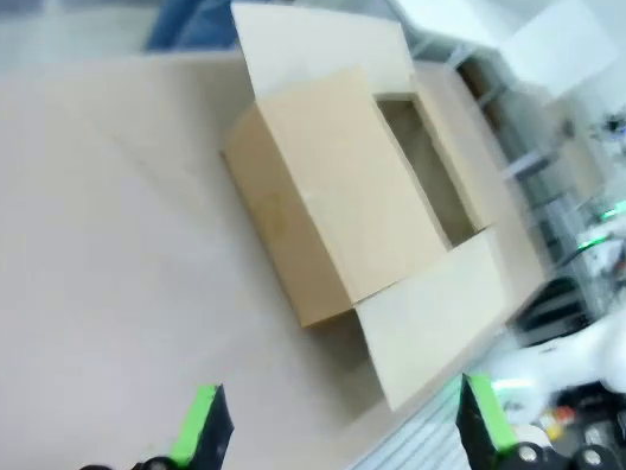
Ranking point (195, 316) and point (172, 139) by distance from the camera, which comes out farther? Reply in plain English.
In this photo, of point (195, 316) and point (172, 139), the more distant one is point (172, 139).
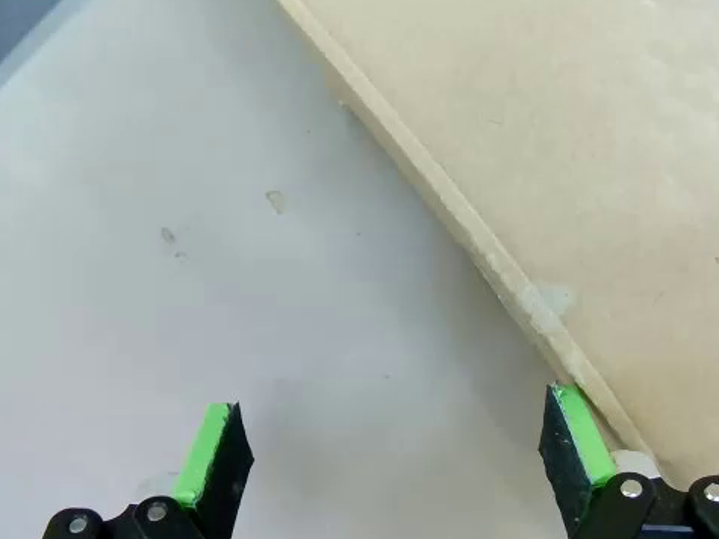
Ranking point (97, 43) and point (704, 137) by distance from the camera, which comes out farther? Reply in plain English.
In this photo, of point (97, 43) and point (704, 137), the more distant one is point (97, 43).
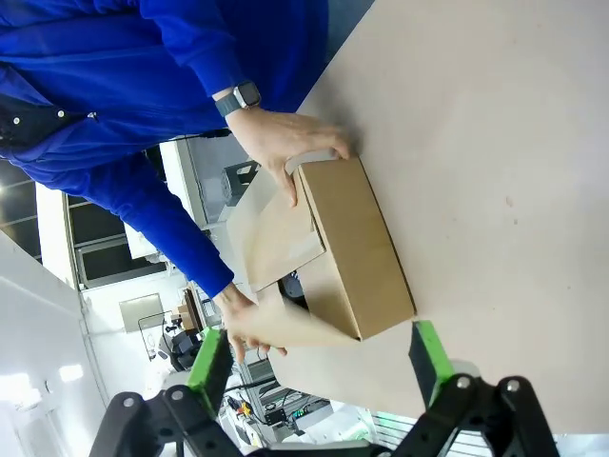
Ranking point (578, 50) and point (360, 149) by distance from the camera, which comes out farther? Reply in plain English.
In this photo, of point (578, 50) and point (360, 149), the more distant one is point (360, 149).
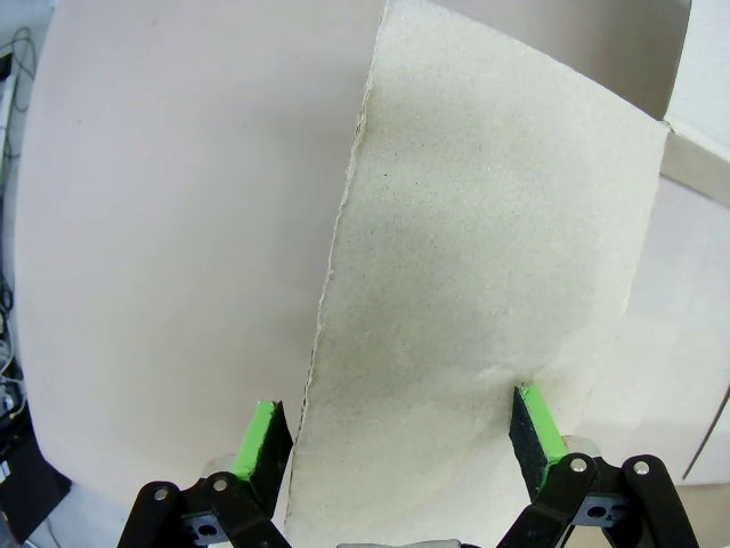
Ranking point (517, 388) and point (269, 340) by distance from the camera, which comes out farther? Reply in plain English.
In this photo, of point (517, 388) and point (269, 340), the more distant one is point (269, 340).
